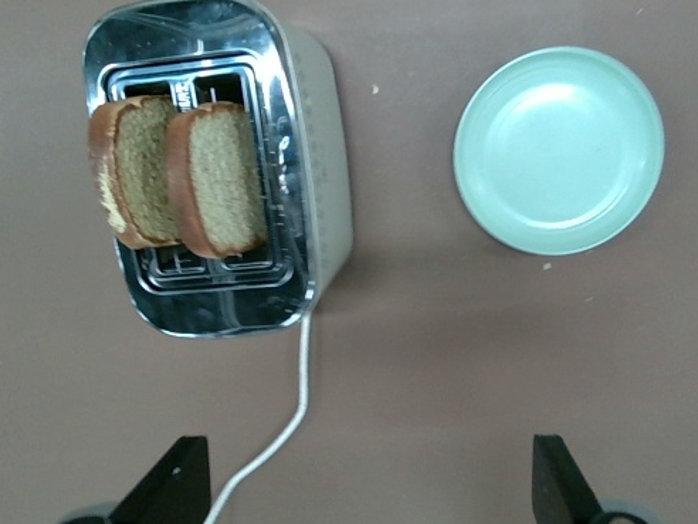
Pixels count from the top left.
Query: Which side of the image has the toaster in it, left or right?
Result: left
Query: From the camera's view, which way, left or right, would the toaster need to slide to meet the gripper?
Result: right
